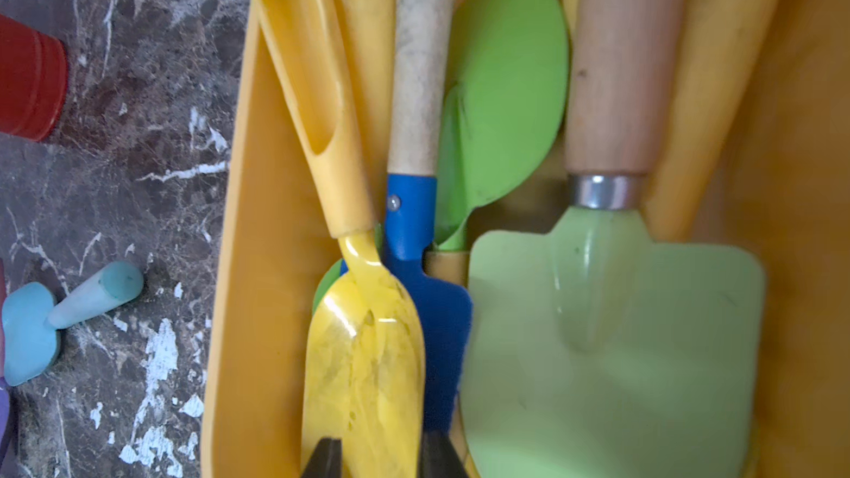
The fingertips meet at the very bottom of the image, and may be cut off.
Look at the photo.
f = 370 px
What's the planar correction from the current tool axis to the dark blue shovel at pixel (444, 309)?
right by 2.1 cm and up by 2.1 cm
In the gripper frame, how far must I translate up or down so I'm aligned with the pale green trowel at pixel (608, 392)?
up by 0.7 cm
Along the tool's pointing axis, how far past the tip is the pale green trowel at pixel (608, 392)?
1.5 cm
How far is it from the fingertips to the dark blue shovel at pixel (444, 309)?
4.5 cm
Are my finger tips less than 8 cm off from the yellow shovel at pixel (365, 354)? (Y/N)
Y
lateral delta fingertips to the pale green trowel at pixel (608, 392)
right by 6.7 cm
